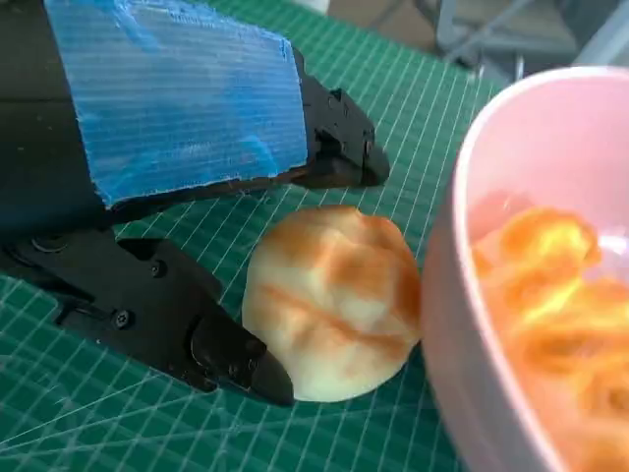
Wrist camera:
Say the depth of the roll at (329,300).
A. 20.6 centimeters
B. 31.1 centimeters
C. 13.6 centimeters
C.
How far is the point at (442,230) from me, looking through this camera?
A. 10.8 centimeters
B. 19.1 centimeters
A.
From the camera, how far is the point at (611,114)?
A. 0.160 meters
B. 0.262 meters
A.
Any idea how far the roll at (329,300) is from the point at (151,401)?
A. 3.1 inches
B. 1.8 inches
A.
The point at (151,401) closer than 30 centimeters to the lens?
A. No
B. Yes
B.
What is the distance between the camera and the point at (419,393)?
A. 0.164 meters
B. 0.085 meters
A.
